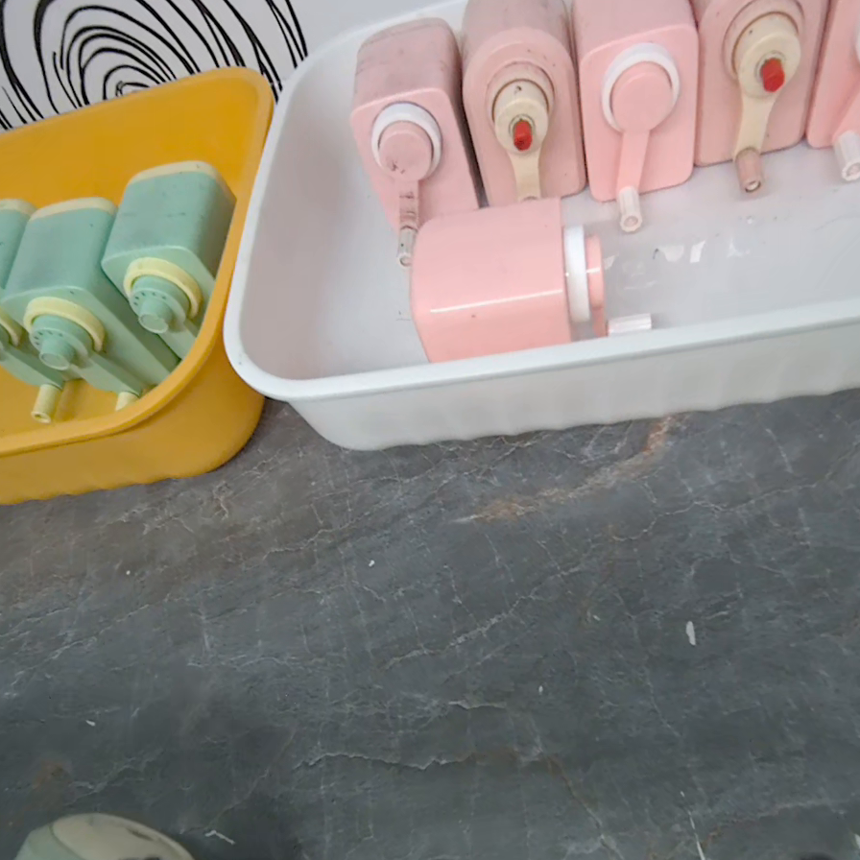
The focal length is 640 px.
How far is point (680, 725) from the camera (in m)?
0.240
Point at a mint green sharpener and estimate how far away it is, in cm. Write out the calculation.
Location: (162, 256)
Opposite edges: (141, 323), (194, 162)
Span in pixels = √((194 − 141)² + (323 − 162)²) = 169 px
True span ≈ 8.6 cm
Distance = focal length × true span ÷ span in pixels = 640 × 8.6 ÷ 169 = 32.6 cm
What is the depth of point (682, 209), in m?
0.341
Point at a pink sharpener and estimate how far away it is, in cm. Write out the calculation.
Location: (406, 88)
Opposite edges: (358, 150), (465, 135)
Span in pixels = √((465 − 358)² + (150 − 135)²) = 108 px
True span ≈ 5.6 cm
Distance = focal length × true span ÷ span in pixels = 640 × 5.6 ÷ 108 = 33.2 cm
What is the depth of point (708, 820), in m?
0.225
